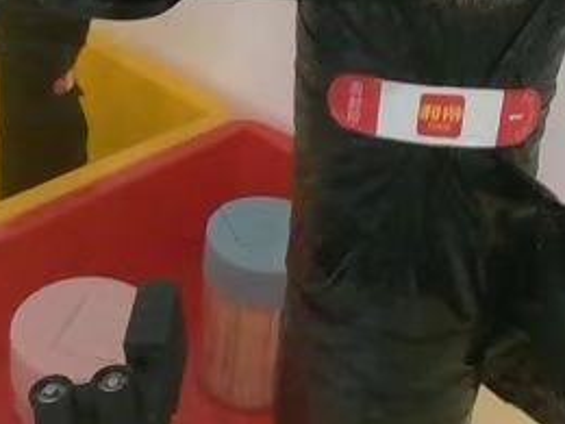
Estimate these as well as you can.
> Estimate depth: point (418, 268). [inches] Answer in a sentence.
The camera sees point (418, 268) at a depth of 6 inches.
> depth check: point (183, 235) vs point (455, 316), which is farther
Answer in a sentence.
Checking point (183, 235) against point (455, 316), the farther from the camera turns out to be point (183, 235).
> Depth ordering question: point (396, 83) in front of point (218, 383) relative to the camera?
Yes
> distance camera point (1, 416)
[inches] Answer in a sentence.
Seen from the camera, point (1, 416) lies at a depth of 14 inches.
